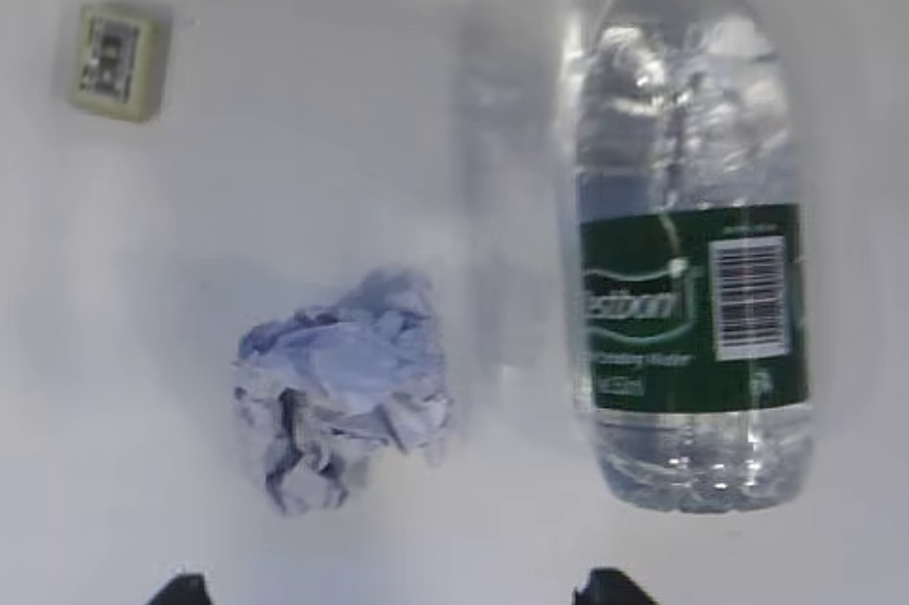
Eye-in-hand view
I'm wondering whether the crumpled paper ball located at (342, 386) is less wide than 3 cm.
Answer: no
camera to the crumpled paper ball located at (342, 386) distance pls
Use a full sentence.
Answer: The estimated depth of the crumpled paper ball located at (342, 386) from the camera is 23.7 cm.
